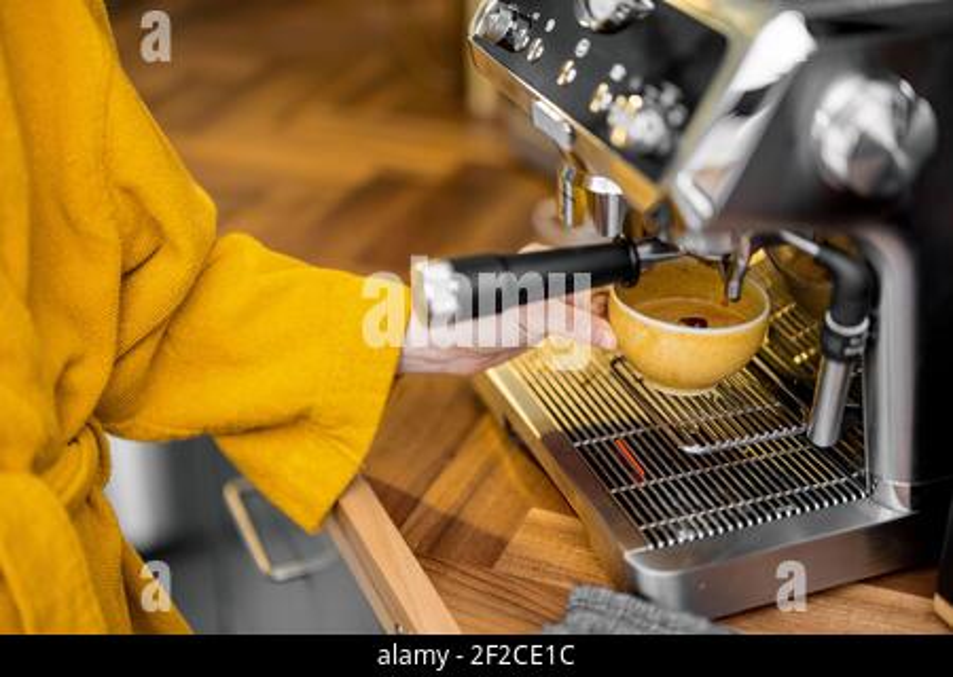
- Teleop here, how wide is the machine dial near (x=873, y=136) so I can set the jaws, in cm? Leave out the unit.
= 6.5
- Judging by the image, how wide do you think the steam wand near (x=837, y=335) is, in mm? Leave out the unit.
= 25
